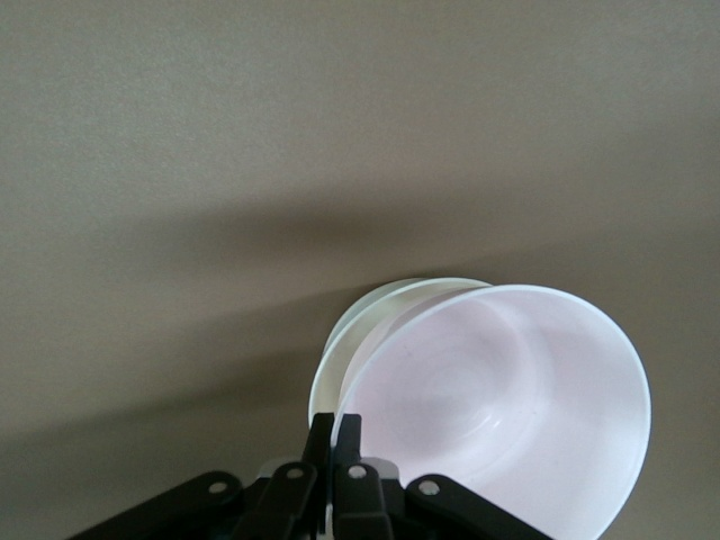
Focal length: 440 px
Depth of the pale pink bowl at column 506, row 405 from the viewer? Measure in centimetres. 22.1 centimetres
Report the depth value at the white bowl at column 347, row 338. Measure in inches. 8.4 inches
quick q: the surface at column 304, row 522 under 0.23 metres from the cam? yes
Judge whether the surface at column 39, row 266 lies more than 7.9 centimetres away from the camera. yes
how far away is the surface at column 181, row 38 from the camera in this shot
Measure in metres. 0.185 metres
